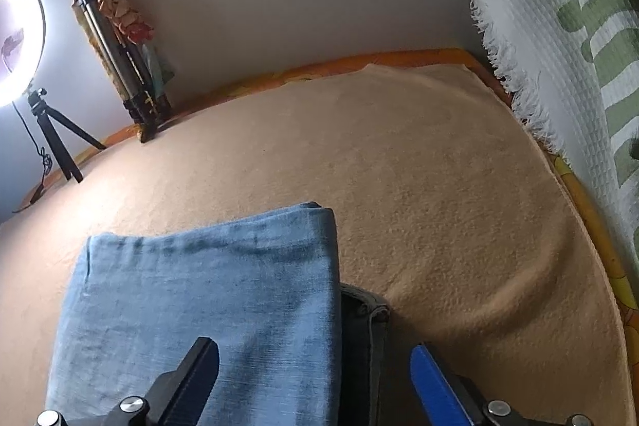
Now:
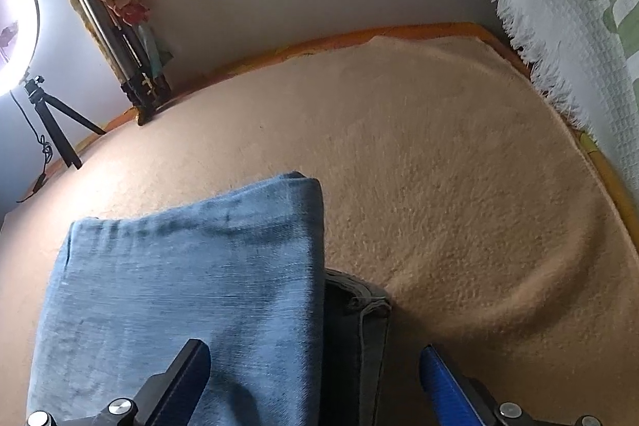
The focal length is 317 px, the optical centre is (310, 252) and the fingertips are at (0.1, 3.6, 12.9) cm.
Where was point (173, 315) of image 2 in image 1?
[204, 323]
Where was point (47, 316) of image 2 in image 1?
[68, 325]
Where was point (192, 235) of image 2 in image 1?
[220, 253]
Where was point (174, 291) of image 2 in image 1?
[204, 301]
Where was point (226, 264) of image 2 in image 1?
[255, 278]
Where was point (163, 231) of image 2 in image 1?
[191, 249]
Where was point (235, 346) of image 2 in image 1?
[265, 346]
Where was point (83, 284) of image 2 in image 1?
[107, 295]
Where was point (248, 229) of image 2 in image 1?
[275, 249]
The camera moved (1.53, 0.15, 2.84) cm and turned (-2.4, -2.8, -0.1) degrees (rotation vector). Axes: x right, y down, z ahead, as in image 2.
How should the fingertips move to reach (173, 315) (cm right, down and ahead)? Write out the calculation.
Same point in image 1: (204, 323)
Lens distortion: too large to triangulate
Depth by eye: about 13.9 cm
Right of the camera: about -6.5 cm
Down from the camera: about 3.0 cm
From the fingertips = (right, down, depth) - fingertips = (-6.5, 3.0, 13.9) - (0.1, 3.6, 12.9) = (-6.6, -0.6, 1.0) cm
Between the fingers? no
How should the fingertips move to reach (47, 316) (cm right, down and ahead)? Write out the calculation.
Same point in image 1: (68, 325)
Lens distortion: too large to triangulate
Depth by eye: about 17.5 cm
Right of the camera: about -20.0 cm
Down from the camera: about 4.9 cm
From the fingertips = (right, down, depth) - fingertips = (-20.0, 4.9, 17.5) - (0.1, 3.6, 12.9) = (-20.1, 1.3, 4.6) cm
Between the fingers? no
